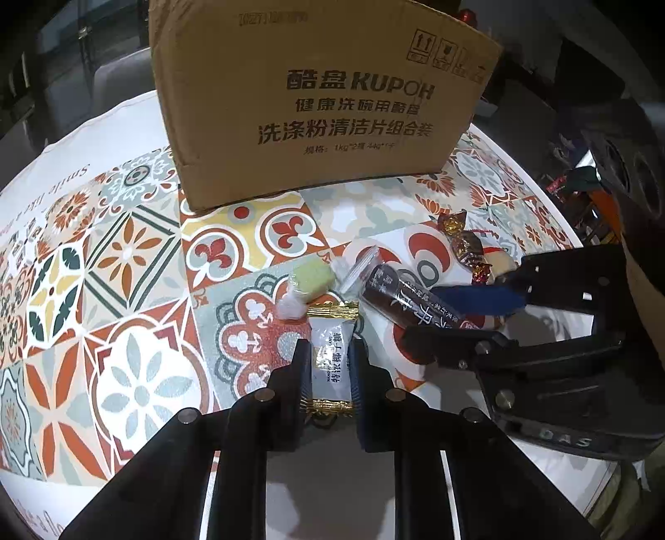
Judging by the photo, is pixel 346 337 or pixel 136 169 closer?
pixel 346 337

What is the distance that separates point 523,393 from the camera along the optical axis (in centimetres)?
6.1

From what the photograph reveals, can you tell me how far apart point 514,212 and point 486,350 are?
23.2 centimetres

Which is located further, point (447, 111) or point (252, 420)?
point (447, 111)

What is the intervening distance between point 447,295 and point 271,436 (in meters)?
0.122

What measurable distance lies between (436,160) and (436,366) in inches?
7.27

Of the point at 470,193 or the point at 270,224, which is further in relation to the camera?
the point at 470,193

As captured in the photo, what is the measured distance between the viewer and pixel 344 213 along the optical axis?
179 millimetres

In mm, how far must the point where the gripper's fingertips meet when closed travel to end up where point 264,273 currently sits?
58

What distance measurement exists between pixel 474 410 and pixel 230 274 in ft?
0.458

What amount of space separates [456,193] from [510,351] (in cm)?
19.1

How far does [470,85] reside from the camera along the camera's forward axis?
129 millimetres

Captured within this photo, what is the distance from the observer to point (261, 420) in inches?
2.70

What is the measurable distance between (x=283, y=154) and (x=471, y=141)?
317 mm

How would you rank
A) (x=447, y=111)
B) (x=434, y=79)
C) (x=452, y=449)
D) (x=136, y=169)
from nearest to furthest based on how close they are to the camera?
1. (x=452, y=449)
2. (x=434, y=79)
3. (x=447, y=111)
4. (x=136, y=169)

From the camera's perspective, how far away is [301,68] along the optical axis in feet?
0.318

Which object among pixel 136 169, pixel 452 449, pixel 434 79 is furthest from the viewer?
pixel 136 169

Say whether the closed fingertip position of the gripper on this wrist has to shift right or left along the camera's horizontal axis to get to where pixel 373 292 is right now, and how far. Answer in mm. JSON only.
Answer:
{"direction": "right", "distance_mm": 24}

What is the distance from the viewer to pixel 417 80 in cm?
12.1

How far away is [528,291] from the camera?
0.366ft

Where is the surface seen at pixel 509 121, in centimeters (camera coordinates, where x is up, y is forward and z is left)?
(88.7, 93.4, -99.5)

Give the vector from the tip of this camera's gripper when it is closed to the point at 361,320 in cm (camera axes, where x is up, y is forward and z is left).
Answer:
(1.4, 1.1, -1.8)

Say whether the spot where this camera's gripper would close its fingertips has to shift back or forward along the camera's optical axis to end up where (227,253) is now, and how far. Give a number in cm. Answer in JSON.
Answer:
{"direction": "forward", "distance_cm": 2.0}

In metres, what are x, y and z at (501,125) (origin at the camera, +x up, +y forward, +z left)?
(0.908, 1.016, -0.989)

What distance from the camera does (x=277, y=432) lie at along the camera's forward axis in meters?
0.069

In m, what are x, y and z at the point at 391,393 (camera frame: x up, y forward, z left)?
(-0.039, 0.081, -0.022)

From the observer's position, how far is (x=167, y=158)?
193mm
